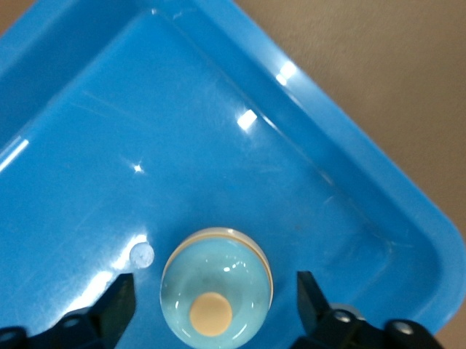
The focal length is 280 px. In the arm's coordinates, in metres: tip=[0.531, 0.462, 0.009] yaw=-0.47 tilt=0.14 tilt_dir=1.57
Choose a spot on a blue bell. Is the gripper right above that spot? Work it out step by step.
Blue bell: pixel (216, 290)
Going straight down, the gripper lands at: (215, 278)
Error right in the picture ≈ 0.004 m
Error up in the picture ≈ 0.004 m
Picture right, in the arm's axes = (cos(yaw), sin(yaw)) = (cos(-0.47), sin(-0.47)) = (0.892, -0.453)
Picture up, in the arm's axes = (-sin(yaw), cos(yaw)) = (0.453, 0.892)
Move = error right × picture right + error up × picture up = 0.004 × (0.892, -0.453) + 0.004 × (0.453, 0.892) = (0.005, 0.002) m
Goal = tip + move = (0.531, 0.462) + (0.005, 0.002) = (0.536, 0.464) m
Length of the move = √(0.005² + 0.002²) = 0.005 m
Lined up (within 0.02 m)? 0.005 < 0.02, so yes
